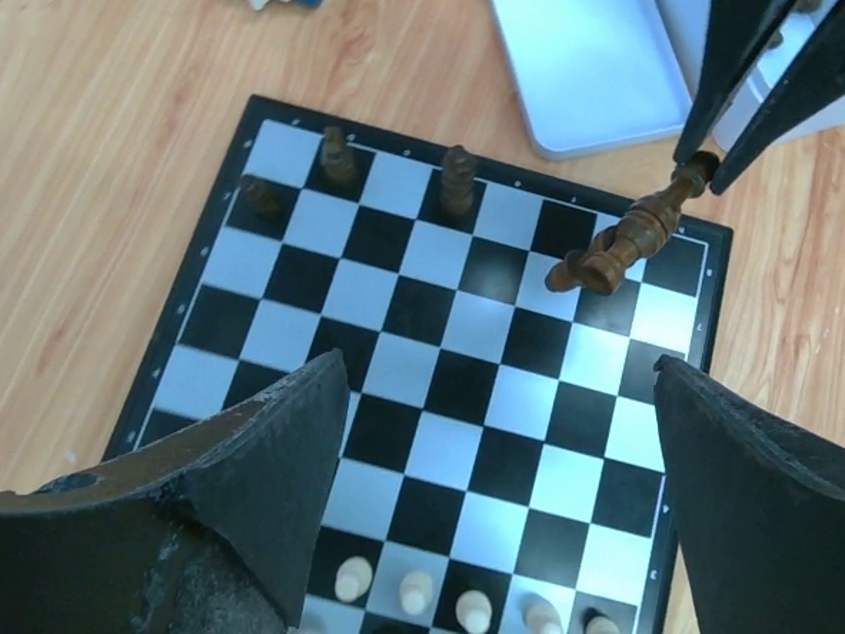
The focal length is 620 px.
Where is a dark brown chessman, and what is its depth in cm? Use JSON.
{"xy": [595, 268], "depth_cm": 20.3}
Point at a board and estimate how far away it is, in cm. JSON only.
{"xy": [498, 487], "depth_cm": 30.4}
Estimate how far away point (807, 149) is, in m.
0.386
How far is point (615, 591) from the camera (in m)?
0.299
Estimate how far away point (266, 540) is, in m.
0.097
